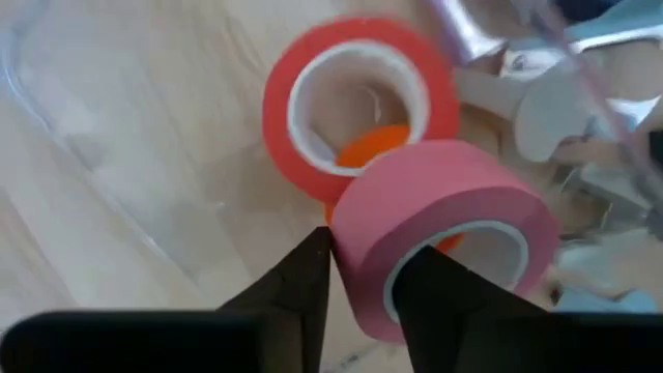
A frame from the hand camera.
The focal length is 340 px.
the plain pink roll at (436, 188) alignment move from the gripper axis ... 1.5 cm right, 2.7 cm up.
